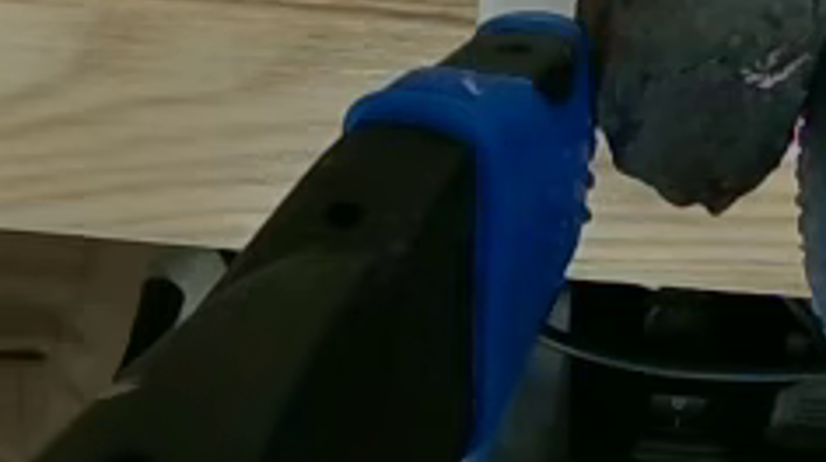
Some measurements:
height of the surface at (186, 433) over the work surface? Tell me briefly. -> Its height is 2.5 in.
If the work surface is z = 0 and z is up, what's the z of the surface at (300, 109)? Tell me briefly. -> Its height is 0.0 in.
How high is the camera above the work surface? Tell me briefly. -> The camera is at 4.4 in.
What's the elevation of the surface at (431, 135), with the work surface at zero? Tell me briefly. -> It's 1.1 in up.
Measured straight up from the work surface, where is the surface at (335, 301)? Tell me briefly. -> Its height is 2.0 in.
